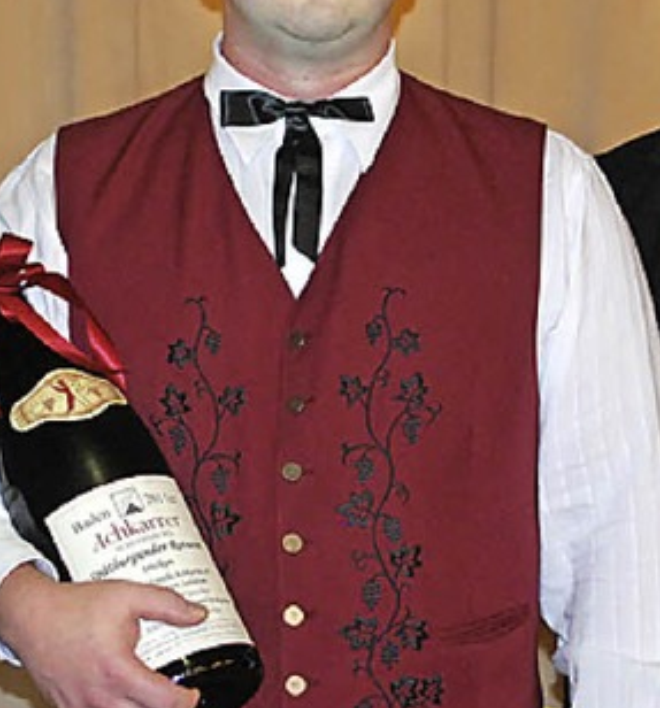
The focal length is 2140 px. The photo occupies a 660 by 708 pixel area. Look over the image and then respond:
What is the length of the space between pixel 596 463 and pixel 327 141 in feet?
0.99

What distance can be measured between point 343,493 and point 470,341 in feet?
0.46

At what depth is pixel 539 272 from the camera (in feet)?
5.00

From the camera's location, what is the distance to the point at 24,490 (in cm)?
146

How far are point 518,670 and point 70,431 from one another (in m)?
0.36

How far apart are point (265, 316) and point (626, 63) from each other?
5.35 feet

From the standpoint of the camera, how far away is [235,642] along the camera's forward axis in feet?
4.44

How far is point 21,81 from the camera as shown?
2.72m

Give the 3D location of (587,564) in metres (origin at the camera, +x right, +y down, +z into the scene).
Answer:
(0.18, 0.15, 1.52)

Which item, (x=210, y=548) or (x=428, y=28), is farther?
(x=428, y=28)

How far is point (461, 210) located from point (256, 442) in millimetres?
225

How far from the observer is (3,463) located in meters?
1.49

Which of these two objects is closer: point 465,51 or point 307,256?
point 307,256

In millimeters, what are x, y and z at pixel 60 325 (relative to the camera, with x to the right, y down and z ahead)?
(-194, -21, 1534)

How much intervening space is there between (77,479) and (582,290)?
382 mm

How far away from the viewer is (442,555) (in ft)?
4.86

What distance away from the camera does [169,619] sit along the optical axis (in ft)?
4.33

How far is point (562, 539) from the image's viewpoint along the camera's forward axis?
1531mm

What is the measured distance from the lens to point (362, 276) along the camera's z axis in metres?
1.50

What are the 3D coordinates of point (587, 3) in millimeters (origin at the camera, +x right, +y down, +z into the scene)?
(354, -483, 2994)
